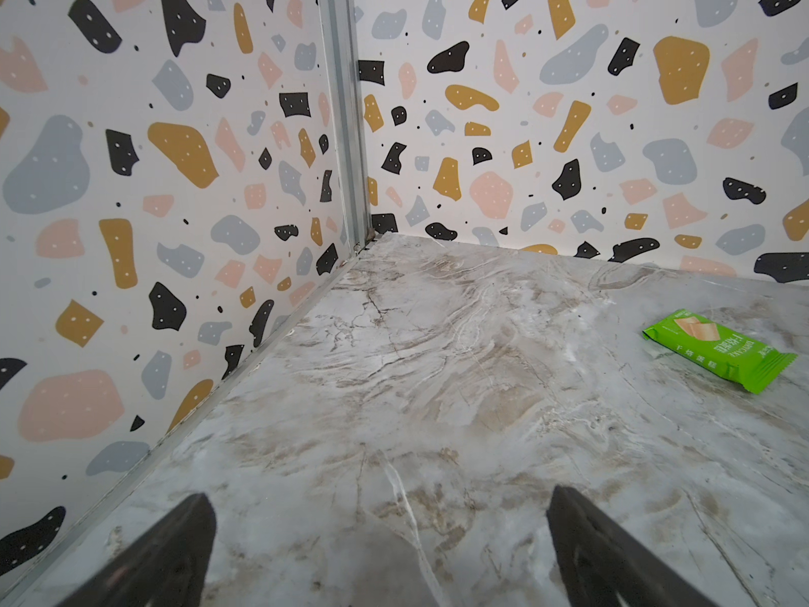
In the left-right direction, how far is the green packet at [721, 349] from the fingers in centimetres? Return JSON. Positive means right.
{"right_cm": 27.2}

How much further along its pointing direction must the tool tip go to reach the level of the green packet at [721, 349] in centimetres? Return JSON.
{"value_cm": 16.8}

